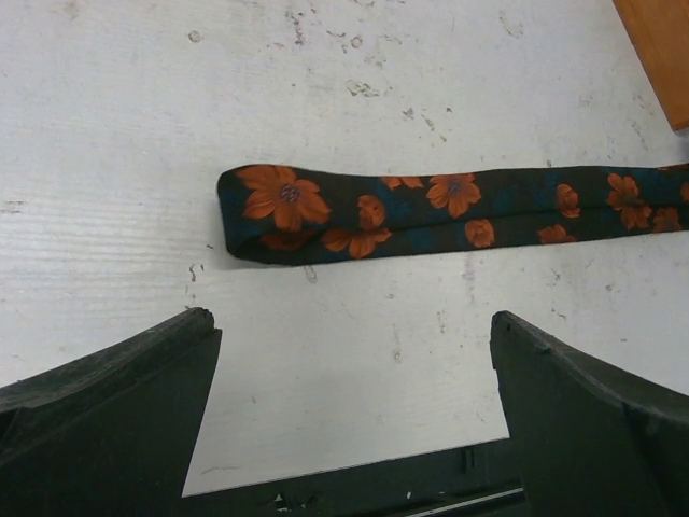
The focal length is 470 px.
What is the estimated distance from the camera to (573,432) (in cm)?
8.5

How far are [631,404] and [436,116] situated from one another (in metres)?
0.273

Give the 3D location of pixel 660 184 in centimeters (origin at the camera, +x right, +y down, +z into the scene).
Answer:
(27.0, -6.3, 38.2)

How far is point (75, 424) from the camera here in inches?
3.16

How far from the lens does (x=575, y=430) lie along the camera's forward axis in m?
0.084

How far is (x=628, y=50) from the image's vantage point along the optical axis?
409mm

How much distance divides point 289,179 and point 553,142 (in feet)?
0.730

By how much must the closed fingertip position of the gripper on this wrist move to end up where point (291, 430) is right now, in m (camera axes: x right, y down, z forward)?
(-0.030, 0.073, 0.099)

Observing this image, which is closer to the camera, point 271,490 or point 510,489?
point 271,490

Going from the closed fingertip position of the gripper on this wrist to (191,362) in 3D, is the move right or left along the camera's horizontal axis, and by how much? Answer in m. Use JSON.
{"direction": "left", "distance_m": 0.044}

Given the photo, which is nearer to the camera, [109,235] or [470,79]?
[109,235]

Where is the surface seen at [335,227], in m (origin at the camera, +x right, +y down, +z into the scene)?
(-0.005, -0.017, 0.264)

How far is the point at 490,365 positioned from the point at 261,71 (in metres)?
0.232

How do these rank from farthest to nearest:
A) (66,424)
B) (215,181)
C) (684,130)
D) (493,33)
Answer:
(684,130)
(493,33)
(215,181)
(66,424)

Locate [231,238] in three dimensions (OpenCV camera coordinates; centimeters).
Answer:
(-5.7, -1.0, 24.2)

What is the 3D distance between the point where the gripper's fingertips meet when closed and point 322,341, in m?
0.117

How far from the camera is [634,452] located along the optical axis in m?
0.064

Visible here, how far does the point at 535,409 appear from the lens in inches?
4.11

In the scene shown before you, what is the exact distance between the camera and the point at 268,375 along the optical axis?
0.815 feet

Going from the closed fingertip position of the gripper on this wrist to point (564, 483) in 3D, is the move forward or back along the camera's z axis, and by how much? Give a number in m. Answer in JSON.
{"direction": "back", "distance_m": 0.061}

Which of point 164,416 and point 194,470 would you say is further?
point 194,470

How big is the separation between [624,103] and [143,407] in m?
0.446

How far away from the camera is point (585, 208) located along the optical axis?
1.148 feet

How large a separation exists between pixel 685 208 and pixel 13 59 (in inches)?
19.37

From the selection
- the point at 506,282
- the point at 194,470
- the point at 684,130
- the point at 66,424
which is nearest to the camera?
the point at 66,424

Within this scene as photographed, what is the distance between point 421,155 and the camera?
0.306 metres

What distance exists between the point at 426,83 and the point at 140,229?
20.6 cm
